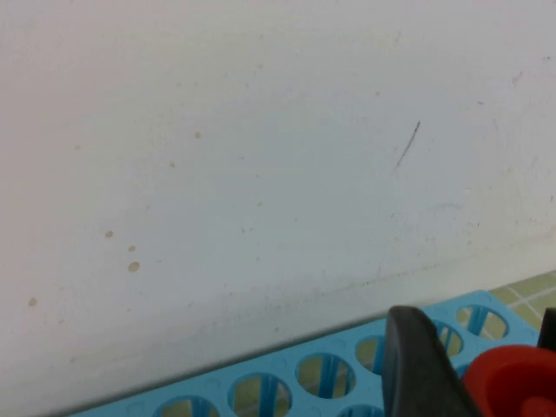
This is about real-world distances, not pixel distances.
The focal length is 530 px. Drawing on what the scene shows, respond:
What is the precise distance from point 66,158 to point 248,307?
0.440ft

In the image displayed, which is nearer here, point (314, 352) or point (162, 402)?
point (162, 402)

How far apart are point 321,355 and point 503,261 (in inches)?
7.32

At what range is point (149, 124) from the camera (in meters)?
0.219

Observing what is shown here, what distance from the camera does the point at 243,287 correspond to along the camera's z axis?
0.291 metres

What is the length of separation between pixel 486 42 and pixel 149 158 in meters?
0.177

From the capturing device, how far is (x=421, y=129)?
0.928ft

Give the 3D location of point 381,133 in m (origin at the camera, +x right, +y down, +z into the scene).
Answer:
(0.053, -0.042, 0.273)

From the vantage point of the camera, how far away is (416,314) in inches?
4.32

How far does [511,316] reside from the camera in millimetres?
301

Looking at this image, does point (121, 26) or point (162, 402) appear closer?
point (121, 26)

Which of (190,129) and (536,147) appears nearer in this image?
(190,129)

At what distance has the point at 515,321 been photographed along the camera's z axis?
298 mm

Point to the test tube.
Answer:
(512, 384)

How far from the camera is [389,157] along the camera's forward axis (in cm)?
28.4

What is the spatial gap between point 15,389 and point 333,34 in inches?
8.68

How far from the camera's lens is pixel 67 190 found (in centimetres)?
22.1

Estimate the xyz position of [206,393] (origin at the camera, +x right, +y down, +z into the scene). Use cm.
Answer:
(-3.3, 8.2, 24.2)
